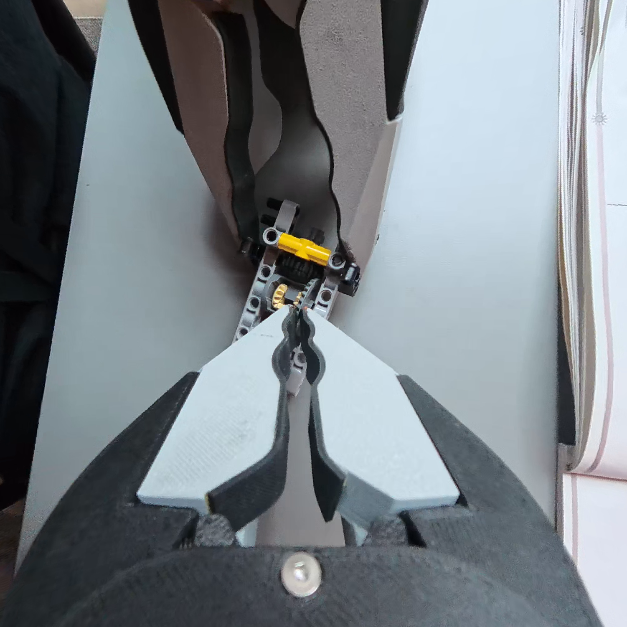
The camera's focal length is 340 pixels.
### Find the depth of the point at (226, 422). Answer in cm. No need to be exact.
8

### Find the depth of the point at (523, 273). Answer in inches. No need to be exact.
7

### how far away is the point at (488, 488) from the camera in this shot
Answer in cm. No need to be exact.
6

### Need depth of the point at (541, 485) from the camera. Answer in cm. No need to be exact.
16

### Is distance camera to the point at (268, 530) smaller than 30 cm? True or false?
True

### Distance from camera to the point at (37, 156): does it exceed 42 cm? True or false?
False

